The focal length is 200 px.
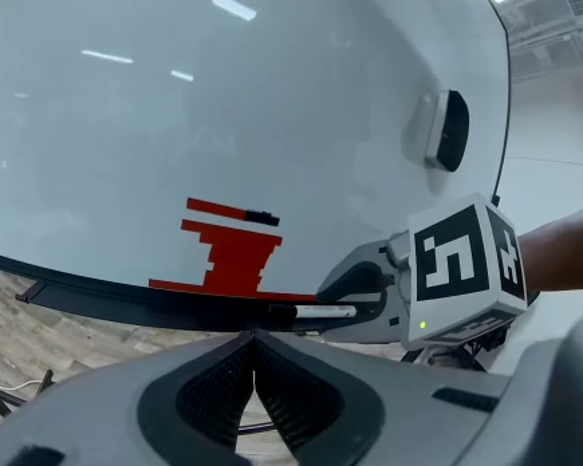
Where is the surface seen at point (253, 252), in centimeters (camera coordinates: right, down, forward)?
(-3.9, 2.1, 21.3)

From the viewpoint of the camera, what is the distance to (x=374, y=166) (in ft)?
0.792

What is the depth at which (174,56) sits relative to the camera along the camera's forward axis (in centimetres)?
11.7

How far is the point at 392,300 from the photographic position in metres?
0.178

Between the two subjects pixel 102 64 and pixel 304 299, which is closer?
pixel 102 64

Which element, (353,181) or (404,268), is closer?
(404,268)

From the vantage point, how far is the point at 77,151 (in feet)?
0.343

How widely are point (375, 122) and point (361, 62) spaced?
0.230 ft

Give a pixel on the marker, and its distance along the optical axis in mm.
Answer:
(327,311), 274 mm

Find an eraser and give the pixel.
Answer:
(446, 131)

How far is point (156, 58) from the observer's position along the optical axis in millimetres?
110

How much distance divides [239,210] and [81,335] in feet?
3.868

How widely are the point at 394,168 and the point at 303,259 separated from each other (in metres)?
0.169

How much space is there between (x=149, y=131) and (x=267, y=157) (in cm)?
10.8

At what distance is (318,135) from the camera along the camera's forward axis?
7.77 inches

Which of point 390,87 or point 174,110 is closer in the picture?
point 174,110

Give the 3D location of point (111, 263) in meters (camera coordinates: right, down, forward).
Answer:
(-0.173, 0.031, 0.149)

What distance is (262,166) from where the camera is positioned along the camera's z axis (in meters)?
0.184

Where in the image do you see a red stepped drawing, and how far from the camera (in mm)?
(237, 255), 206 mm

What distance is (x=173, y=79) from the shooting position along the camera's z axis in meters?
0.124
